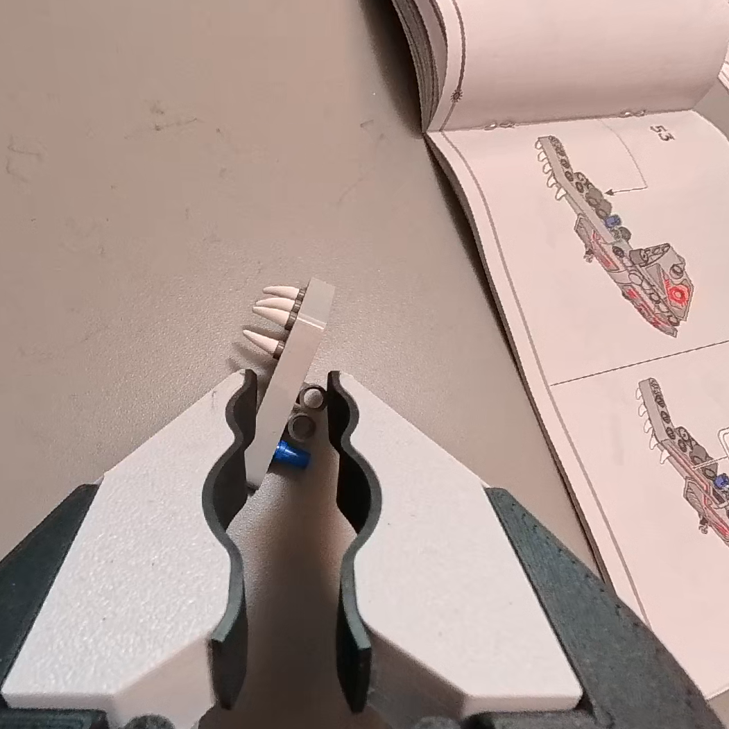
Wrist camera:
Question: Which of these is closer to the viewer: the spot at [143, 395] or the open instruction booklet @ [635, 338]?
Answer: The spot at [143, 395].

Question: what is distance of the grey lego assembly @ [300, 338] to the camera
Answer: 142 mm.

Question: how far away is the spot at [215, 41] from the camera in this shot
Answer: 196 mm.

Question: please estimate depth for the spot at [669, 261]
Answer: 224 mm.

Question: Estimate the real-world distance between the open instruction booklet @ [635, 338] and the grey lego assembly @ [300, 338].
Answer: 124 mm.

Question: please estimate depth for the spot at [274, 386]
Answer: 139 mm.

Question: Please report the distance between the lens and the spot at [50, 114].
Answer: 165 mm.

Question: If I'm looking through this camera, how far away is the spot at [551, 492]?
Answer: 174 mm.

